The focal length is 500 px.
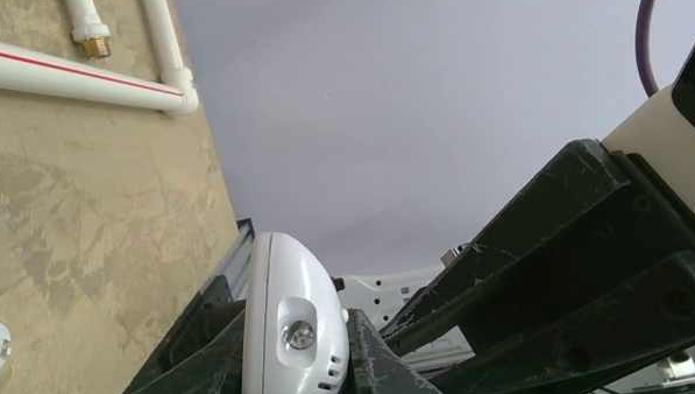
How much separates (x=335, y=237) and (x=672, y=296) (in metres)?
0.67

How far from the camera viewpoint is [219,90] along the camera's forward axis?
0.75m

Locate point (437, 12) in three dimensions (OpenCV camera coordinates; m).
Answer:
(0.127, -0.261, 0.733)

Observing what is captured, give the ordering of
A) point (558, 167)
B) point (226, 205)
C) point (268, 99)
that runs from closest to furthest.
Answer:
1. point (558, 167)
2. point (226, 205)
3. point (268, 99)

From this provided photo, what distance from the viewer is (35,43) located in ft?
1.12

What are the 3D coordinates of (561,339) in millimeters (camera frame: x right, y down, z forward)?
(68, 45, 157)

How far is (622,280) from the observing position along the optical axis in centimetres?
16.0

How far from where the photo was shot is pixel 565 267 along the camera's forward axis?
0.569 feet

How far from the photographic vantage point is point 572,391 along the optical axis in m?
0.18

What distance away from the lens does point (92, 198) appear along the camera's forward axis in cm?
36.7

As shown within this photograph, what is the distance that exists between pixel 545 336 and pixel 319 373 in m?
0.10

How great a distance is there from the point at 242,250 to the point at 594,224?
612 mm

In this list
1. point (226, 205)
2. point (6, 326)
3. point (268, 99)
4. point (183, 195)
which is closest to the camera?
point (6, 326)

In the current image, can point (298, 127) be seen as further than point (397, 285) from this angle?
Yes

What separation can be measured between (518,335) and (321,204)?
63.5 cm

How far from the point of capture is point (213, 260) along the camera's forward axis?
59.5cm

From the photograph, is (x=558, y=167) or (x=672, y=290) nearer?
(x=672, y=290)

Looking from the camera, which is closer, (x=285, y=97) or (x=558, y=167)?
(x=558, y=167)

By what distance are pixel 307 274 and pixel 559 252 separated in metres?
0.11

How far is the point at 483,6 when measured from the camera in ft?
2.40

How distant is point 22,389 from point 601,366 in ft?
0.91

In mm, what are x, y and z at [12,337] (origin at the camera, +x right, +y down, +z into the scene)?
(-180, 75, 256)

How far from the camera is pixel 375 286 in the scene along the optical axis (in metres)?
0.49
